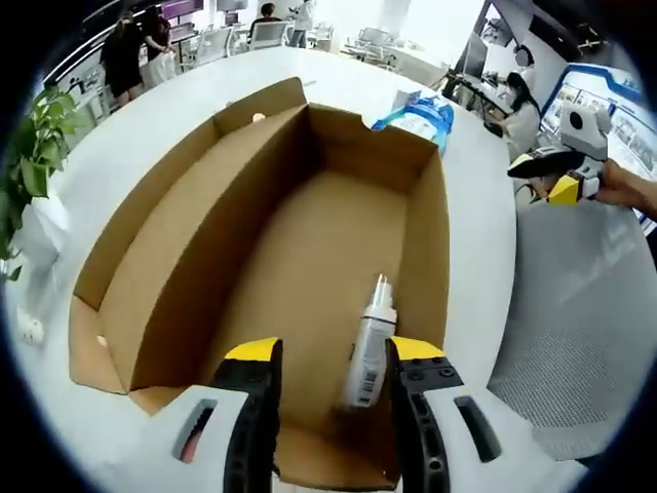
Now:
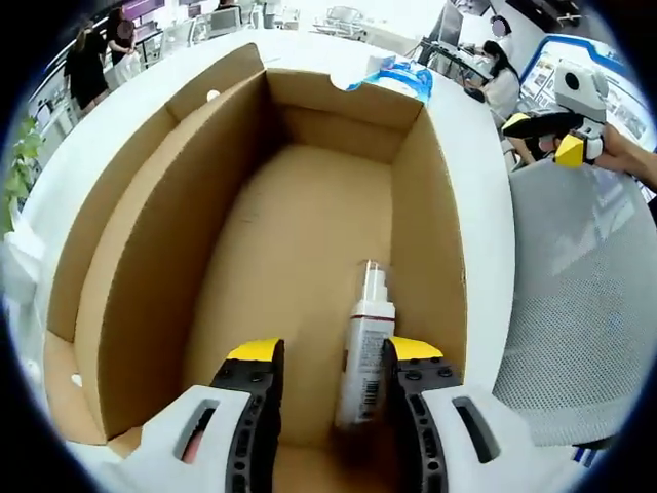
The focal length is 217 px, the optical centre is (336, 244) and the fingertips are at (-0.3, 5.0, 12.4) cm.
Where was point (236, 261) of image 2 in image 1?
[268, 266]
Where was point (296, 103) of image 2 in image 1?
[331, 134]
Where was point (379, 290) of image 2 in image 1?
[385, 298]
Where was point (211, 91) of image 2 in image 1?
[257, 114]
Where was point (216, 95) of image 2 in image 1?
[261, 117]
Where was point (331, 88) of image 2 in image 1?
[361, 127]
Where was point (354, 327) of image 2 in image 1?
[362, 325]
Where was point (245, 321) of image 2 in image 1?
[270, 316]
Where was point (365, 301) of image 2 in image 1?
[374, 306]
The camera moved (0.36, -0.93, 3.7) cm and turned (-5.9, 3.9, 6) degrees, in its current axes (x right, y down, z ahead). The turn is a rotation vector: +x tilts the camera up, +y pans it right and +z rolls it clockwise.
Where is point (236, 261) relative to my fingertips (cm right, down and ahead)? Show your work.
Same point in image 1: (268, 266)
Lens distortion: too large to triangulate
Depth ≈ 15.7 cm
Right of the camera ≈ -7.8 cm
Down from the camera ≈ 1.3 cm
Offset = (right, down, depth) - fingertips = (-7.8, 1.3, 15.7) - (-0.3, 5.0, 12.4) = (-7.5, -3.7, 3.3) cm
Would closing now pinch that exact spot? no
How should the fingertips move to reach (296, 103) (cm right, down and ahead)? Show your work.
Same point in image 1: (331, 134)
Lens distortion: too large to triangulate
Depth ≈ 17.2 cm
Right of the camera ≈ -3.8 cm
Down from the camera ≈ -13.4 cm
Offset = (right, down, depth) - fingertips = (-3.8, -13.4, 17.2) - (-0.3, 5.0, 12.4) = (-3.5, -18.4, 4.8) cm
Would closing now pinch that exact spot? no
